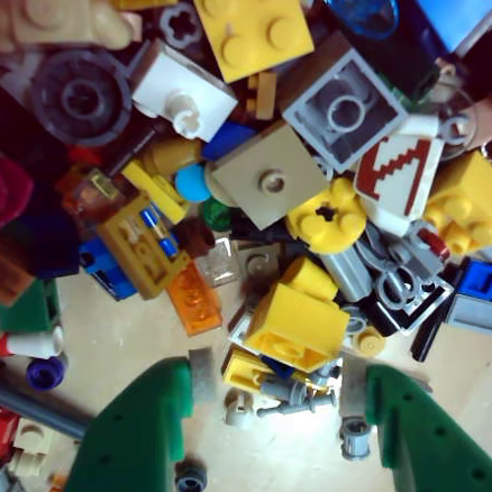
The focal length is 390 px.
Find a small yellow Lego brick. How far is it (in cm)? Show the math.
Pixel: (329, 221)
Edge pixels: (304, 239), (359, 200)
Apparent span = √((359 - 304)² + (239 - 200)²) = 67 px
Actual span ≈ 1.5 cm
Distance = focal length × actual span / apparent span = 390 × 1.5 / 67 = 8.7 cm
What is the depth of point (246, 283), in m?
0.097
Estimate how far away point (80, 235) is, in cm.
8.6
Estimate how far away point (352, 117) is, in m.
0.079
